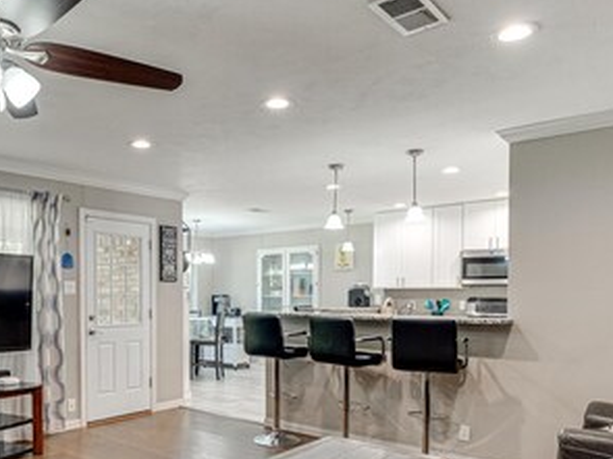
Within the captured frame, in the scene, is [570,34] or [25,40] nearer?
[25,40]

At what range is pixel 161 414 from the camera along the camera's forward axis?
18.5ft

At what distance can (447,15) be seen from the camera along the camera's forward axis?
2566 millimetres

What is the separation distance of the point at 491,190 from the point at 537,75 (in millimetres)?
3478

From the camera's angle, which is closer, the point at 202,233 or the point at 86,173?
the point at 86,173

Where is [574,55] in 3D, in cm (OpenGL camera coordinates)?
(125, 80, -306)

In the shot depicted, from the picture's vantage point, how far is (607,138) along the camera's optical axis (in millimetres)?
4061

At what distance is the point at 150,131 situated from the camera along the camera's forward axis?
4013 mm

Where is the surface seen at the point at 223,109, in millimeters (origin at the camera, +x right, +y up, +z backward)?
(-552, 736, -3592)

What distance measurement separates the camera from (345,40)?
8.98ft

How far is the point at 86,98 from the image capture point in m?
3.30

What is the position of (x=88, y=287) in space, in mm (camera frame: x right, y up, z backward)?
(-2171, -575, -5190)

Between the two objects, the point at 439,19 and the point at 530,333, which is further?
the point at 530,333

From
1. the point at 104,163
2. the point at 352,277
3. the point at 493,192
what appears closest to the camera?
the point at 104,163

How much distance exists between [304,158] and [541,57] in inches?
88.5

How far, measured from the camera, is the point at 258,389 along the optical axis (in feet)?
23.9

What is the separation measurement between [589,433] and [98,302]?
4260mm

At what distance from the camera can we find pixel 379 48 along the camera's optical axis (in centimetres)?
285

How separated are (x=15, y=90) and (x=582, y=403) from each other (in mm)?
3883

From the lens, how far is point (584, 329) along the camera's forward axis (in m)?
3.99

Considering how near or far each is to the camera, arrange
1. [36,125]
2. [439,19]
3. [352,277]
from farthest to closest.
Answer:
[352,277], [36,125], [439,19]

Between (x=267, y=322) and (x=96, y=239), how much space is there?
2042 millimetres

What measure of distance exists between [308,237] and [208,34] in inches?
288
